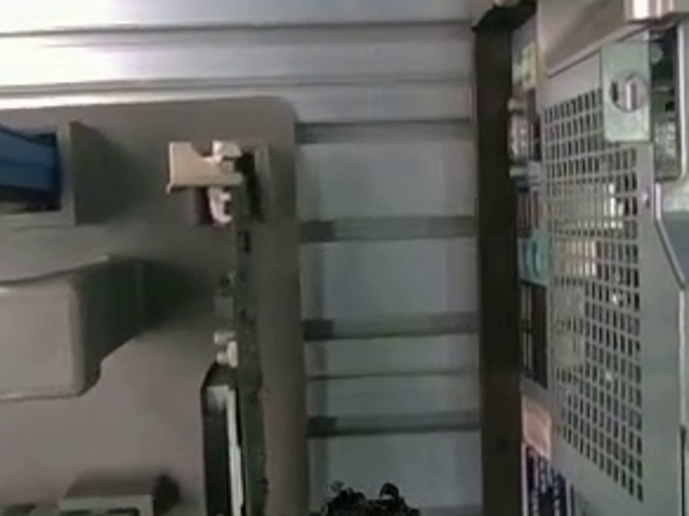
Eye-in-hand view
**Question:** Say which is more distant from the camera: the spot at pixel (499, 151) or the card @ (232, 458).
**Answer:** spot at pixel (499, 151)

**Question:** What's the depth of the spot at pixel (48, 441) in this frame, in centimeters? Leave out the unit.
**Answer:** 37.2

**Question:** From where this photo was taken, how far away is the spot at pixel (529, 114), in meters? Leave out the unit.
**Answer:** 0.338

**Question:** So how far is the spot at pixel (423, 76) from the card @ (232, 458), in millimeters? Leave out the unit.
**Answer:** 173

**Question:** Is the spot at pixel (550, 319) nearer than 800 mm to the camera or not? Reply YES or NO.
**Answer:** YES.

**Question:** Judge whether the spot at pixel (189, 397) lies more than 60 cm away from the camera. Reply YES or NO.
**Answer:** NO.

